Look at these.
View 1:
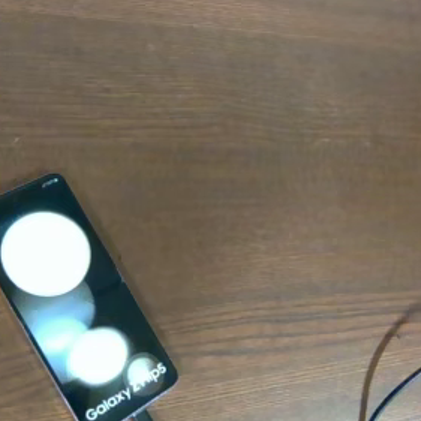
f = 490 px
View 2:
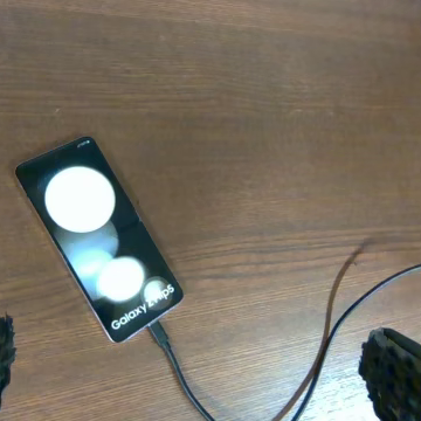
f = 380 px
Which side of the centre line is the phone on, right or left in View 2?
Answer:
left
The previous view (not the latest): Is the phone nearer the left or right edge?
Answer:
left
